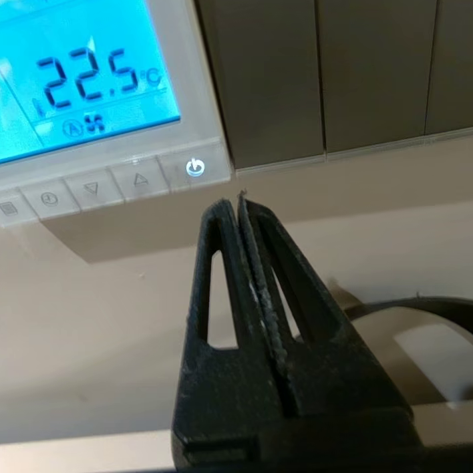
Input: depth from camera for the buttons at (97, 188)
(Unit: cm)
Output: 14.0cm
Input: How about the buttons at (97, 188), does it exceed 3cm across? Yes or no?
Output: no
